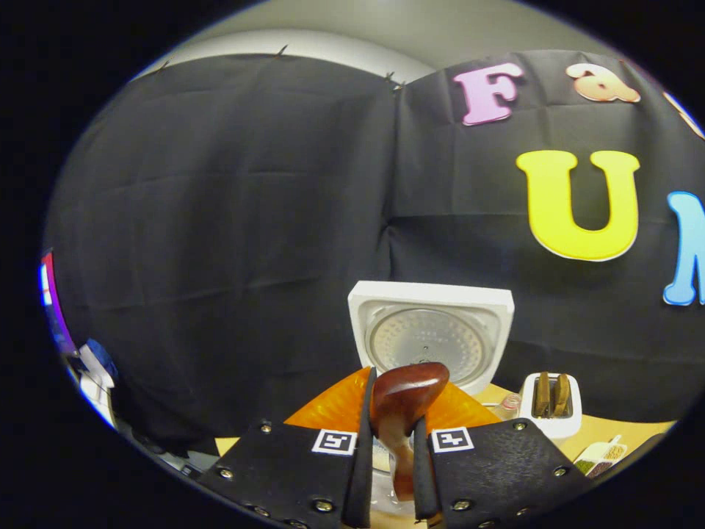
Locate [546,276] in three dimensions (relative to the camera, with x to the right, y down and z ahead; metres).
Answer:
(0.481, 0.033, 0.445)

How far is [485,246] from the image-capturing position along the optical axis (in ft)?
1.948

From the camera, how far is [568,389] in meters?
0.225

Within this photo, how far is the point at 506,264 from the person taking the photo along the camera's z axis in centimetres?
53.9

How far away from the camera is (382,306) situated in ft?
1.099

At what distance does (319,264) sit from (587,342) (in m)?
1.018

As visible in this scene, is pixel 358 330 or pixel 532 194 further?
pixel 532 194

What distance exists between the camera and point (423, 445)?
0.192 ft

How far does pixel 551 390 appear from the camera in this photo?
0.828ft

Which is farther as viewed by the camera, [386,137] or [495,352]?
[386,137]

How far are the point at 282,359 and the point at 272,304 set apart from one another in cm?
33.0

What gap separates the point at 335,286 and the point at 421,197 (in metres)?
0.526

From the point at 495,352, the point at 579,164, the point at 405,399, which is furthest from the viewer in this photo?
the point at 579,164

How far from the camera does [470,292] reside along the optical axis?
28.3cm

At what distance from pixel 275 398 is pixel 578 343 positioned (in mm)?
1272

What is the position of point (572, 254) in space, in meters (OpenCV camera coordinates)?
(0.511, -0.031, 0.377)

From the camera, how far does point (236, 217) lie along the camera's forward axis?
84.1 cm

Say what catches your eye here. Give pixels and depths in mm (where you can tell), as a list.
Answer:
- rice cooker (431, 334): 320 mm
- wooden spoon (405, 400): 74 mm
- tan table (624, 429)
- toaster (551, 404): 228 mm
